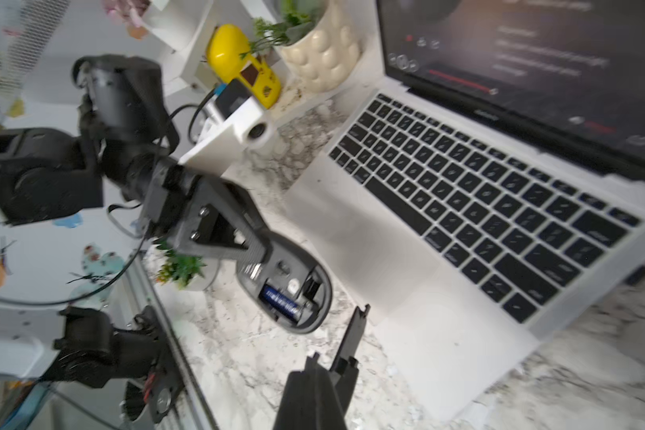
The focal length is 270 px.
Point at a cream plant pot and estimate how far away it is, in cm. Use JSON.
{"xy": [321, 58], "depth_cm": 35.7}
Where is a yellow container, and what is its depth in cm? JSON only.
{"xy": [229, 43], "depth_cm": 39.7}
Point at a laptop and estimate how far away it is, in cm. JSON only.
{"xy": [485, 199], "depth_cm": 23.7}
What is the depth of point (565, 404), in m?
0.18
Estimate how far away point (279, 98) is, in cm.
47.5
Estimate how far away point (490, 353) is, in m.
0.20
